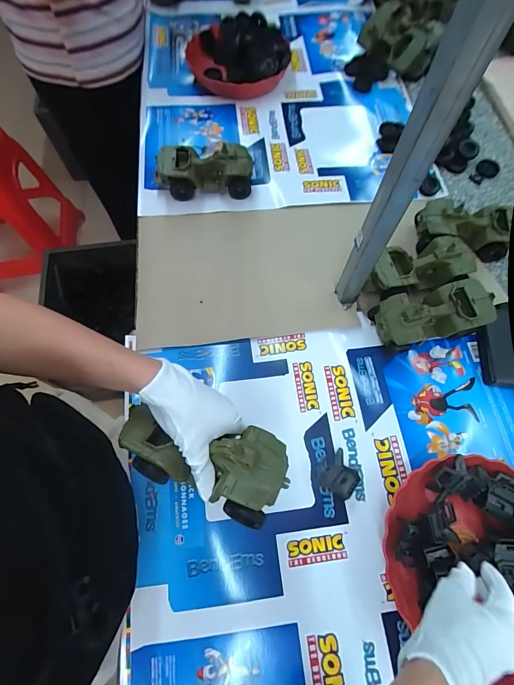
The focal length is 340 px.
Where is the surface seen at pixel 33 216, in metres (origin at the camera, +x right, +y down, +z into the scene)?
(-0.761, -0.428, 1.170)

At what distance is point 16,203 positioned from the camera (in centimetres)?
111.3

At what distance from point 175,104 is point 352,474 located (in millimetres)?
871

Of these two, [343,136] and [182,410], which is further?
[343,136]

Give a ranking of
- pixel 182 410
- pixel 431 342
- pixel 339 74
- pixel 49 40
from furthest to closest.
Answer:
pixel 339 74
pixel 49 40
pixel 431 342
pixel 182 410

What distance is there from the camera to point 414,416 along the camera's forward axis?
1.732 ft

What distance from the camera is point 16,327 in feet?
1.02

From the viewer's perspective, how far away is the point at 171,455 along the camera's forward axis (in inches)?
13.94

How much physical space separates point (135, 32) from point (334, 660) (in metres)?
1.21

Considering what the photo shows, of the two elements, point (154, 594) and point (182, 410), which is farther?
point (154, 594)

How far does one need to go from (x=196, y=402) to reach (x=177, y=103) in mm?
781

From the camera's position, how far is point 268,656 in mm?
413

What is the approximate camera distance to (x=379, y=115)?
2.617 feet

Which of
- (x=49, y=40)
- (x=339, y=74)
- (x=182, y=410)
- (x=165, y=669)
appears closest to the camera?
(x=182, y=410)

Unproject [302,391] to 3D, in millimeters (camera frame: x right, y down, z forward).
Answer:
(72, 78, 540)

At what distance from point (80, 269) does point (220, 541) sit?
102.7cm

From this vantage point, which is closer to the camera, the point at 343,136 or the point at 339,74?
the point at 343,136

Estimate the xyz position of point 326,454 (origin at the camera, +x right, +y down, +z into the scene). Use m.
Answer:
(0.101, 0.164, 0.502)

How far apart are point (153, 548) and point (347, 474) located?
0.922 feet

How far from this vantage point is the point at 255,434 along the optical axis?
365 mm

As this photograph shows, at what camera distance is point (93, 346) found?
0.33 meters

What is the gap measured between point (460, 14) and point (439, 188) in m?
0.51

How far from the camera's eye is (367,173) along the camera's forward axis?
0.72 m
